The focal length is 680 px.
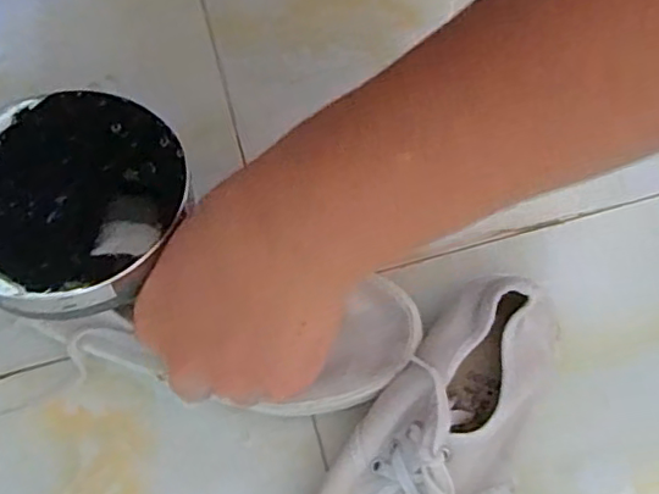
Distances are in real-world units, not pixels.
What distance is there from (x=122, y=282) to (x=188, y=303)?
30 millimetres

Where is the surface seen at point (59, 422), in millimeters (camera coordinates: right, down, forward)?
(-135, 88, 340)

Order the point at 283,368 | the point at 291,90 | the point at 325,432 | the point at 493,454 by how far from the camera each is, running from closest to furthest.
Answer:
1. the point at 283,368
2. the point at 493,454
3. the point at 325,432
4. the point at 291,90

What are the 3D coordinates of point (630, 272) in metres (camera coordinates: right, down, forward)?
(0.159, 0.014, 0.351)

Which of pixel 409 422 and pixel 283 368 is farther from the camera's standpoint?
pixel 409 422

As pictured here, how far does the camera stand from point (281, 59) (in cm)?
37.8

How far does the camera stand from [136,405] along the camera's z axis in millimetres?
342

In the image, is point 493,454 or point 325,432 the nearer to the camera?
point 493,454

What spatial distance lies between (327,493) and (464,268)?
0.441ft

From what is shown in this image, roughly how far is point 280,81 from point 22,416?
218 millimetres

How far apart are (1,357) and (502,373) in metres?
0.25

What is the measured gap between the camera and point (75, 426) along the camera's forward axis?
34.0 cm

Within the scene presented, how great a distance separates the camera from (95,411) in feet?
1.12

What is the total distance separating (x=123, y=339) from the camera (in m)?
0.32

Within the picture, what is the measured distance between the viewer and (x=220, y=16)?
393mm

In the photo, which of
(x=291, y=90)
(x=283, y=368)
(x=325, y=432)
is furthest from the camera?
(x=291, y=90)

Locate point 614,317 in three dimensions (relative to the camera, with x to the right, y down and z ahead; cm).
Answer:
(14.8, 3.7, 34.4)

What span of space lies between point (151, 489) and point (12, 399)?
8.4 centimetres

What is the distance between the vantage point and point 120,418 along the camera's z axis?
34.1cm

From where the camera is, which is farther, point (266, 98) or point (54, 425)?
point (266, 98)

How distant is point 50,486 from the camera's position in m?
0.33

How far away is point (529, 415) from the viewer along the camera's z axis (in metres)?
0.31
